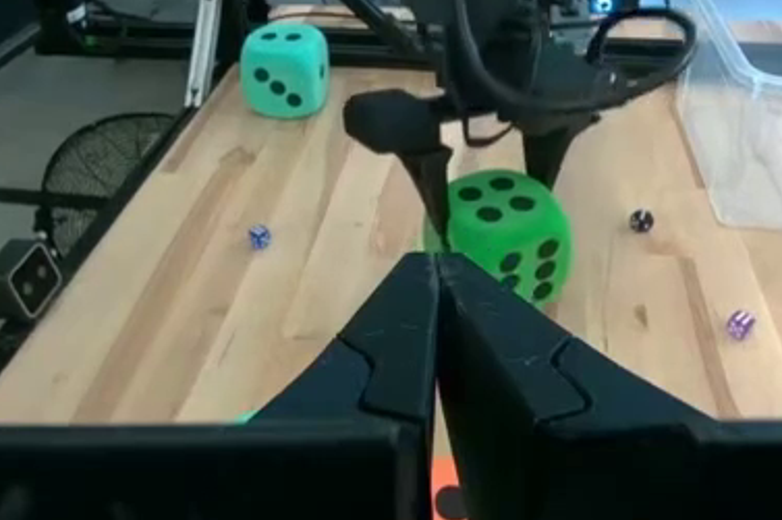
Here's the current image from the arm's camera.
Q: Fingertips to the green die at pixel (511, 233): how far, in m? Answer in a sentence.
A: Measured at the fingertips, my distance to the green die at pixel (511, 233) is 0.320 metres.
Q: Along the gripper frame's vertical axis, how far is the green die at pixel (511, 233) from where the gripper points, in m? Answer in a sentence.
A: The gripper's vertical error to the green die at pixel (511, 233), expressed in its own frame, is 0.129 metres down.
